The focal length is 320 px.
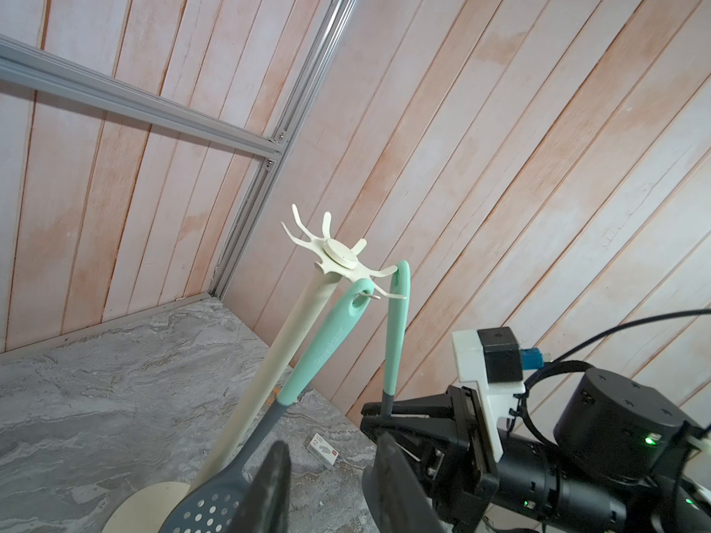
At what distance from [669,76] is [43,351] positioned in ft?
3.39

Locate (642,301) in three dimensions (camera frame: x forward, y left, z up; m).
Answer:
(0.570, -0.484, -0.056)

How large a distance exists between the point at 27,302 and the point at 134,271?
0.15 metres

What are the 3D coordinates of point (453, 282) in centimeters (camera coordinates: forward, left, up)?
(65.8, -19.6, -3.1)

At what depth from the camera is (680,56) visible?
1.718 ft

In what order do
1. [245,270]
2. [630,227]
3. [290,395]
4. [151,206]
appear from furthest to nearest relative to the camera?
[245,270] > [630,227] > [151,206] > [290,395]

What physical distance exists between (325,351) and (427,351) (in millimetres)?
526

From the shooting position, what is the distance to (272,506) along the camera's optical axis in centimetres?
6.6

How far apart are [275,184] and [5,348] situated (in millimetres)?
532

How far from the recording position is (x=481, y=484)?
0.759ft

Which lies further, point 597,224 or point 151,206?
point 597,224

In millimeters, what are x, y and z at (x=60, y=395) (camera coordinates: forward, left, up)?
(406, 407, -166)

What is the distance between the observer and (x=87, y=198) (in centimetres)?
42.3

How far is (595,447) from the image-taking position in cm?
23.0

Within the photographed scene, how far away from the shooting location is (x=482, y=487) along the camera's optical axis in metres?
0.23

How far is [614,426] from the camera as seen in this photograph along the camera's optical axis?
0.727 ft

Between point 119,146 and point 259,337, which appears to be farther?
point 259,337

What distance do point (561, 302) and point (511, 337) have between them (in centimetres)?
44.8

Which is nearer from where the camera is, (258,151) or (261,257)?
(258,151)

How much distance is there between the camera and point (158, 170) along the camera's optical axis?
1.632 ft

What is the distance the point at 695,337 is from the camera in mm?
553

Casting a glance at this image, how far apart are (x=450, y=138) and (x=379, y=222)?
7.99 inches

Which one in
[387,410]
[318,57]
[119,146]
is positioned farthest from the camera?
[318,57]
